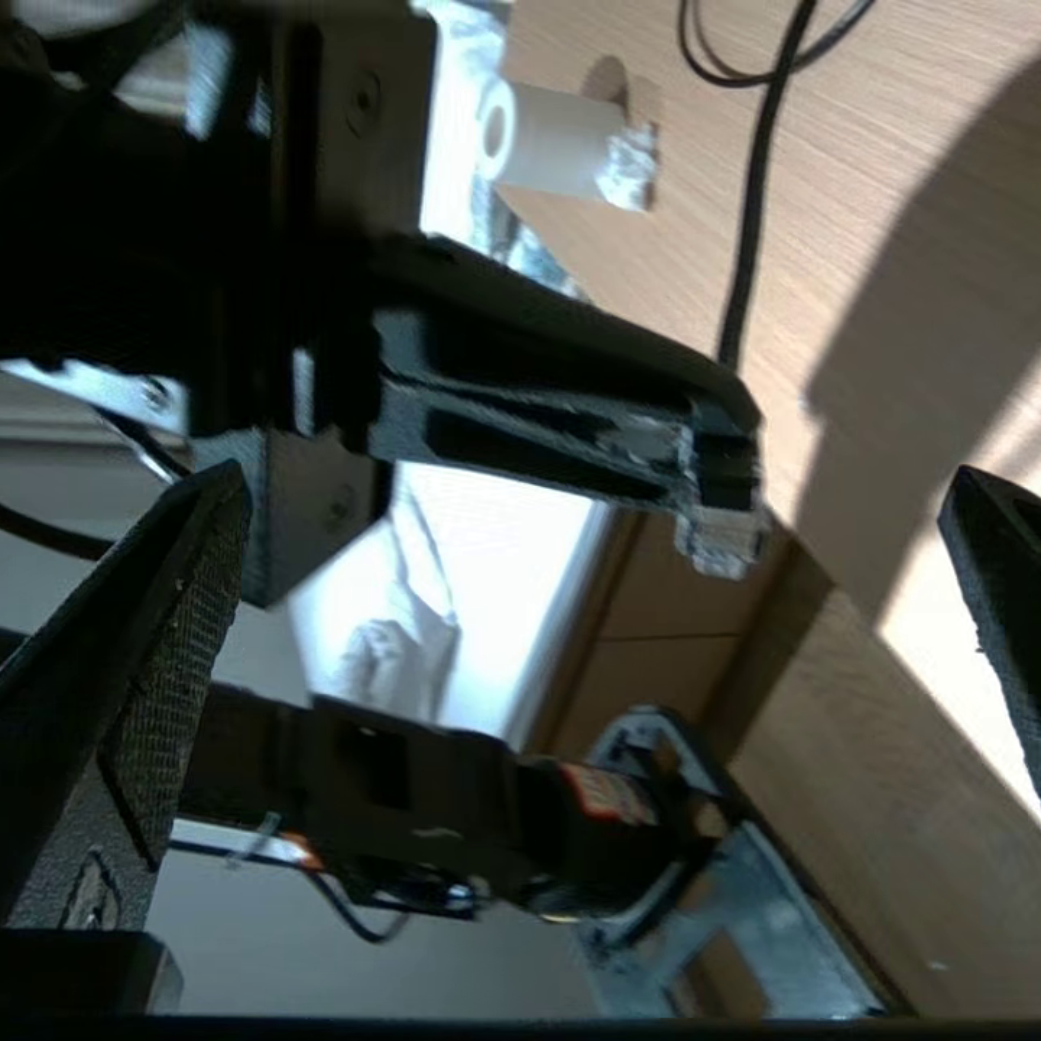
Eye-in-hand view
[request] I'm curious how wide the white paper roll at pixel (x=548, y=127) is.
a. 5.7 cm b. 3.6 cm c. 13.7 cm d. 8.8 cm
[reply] d
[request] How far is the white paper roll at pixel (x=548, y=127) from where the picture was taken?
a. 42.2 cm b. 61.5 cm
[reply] b
